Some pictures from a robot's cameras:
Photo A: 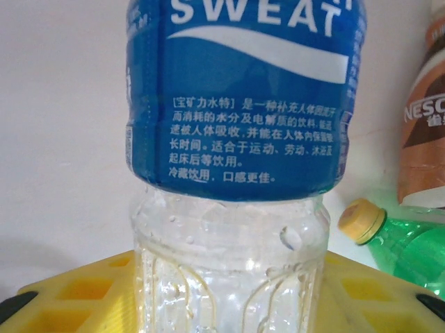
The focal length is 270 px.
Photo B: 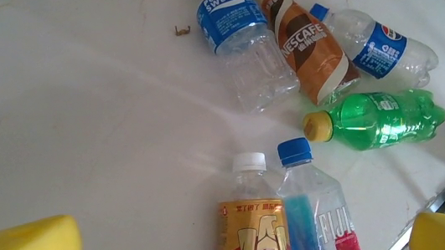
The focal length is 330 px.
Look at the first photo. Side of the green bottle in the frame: right.
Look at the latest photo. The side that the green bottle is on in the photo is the right.
